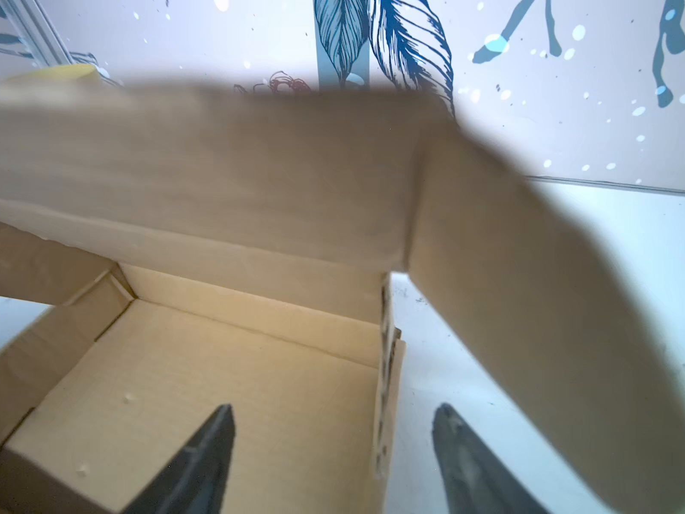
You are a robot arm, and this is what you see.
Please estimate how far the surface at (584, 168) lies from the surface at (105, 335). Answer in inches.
25.0 in or so.
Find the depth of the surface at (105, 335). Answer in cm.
27.1 cm from the camera.
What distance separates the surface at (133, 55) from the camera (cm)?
Estimated at 52.8 cm.
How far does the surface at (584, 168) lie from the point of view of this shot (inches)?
It's roughly 17.0 in from the lens.
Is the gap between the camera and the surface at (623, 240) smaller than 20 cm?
No.
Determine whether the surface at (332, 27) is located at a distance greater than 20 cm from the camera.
Yes.
